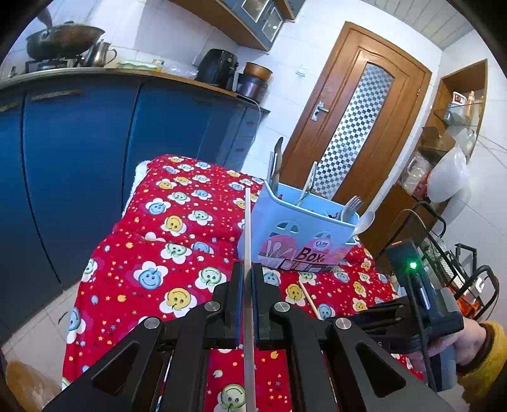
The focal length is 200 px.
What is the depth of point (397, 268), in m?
0.132
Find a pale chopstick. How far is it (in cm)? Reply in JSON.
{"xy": [305, 292], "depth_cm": 26.4}
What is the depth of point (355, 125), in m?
1.269
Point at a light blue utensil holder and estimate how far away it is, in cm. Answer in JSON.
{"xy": [291, 236], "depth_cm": 25.7}
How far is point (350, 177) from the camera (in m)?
1.445
